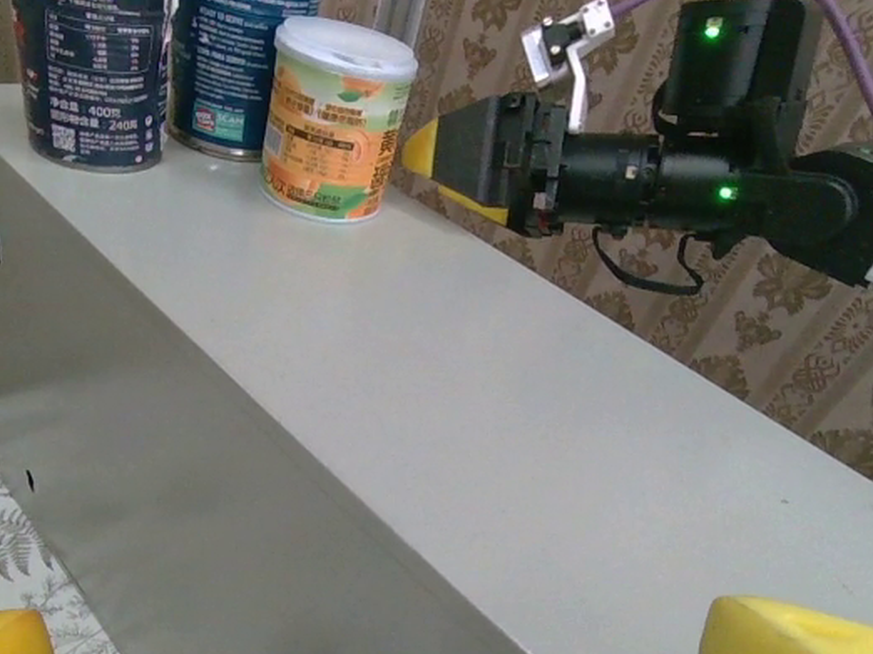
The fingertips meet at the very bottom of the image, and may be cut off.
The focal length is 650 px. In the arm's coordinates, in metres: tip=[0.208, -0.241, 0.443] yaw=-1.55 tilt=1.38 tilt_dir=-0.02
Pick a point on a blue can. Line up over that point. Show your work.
Blue can: at (92, 49)
Where the gripper would land: below the image
Error right in the image ≈ -0.136 m
Error up in the image ≈ 0.294 m
Image right, in the arm's axes = (cos(yaw), sin(yaw)) = (cos(-1.55), sin(-1.55)) = (0.021, -1.000)
Image up, in the arm's axes = (-sin(yaw), cos(yaw)) = (1.000, 0.021)
Move = error right × image right + error up × image up = -0.136 × (0.021, -1.000) + 0.294 × (1.000, 0.021) = (0.291, 0.142) m
Goal = tip + move = (0.208, -0.241) + (0.291, 0.142) = (0.499, -0.099) m
Length of the move = √(0.291² + 0.142²) = 0.324 m
Lined up already (within 0.02 m)? 0.324 ≥ 0.02, so no
